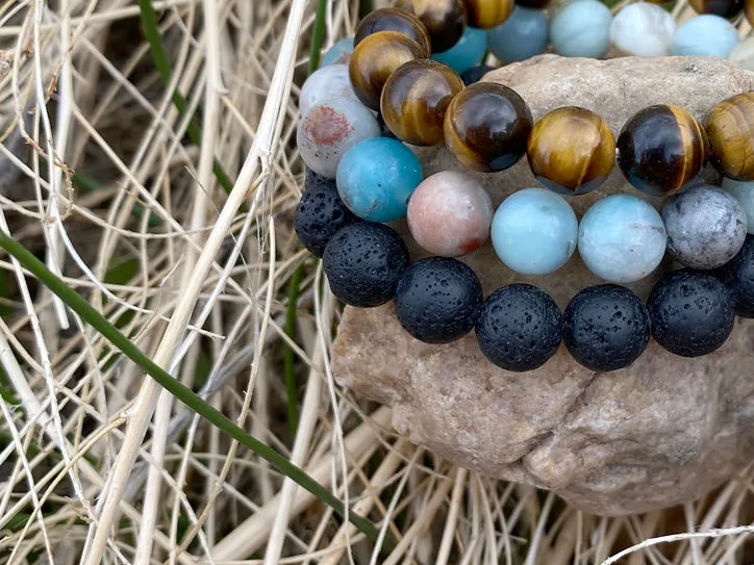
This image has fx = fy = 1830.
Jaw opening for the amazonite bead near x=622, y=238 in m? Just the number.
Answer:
0.010
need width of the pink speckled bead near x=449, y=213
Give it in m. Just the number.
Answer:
0.010
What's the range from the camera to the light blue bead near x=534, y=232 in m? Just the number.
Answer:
0.207
